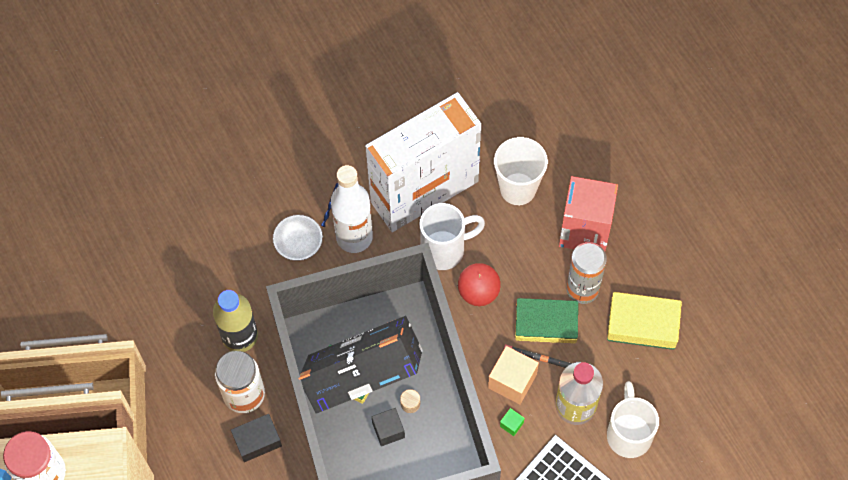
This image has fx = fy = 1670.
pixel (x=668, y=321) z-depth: 2.6 meters
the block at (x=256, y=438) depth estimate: 2.6 meters
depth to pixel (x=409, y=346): 2.5 meters
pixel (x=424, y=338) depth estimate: 2.6 meters
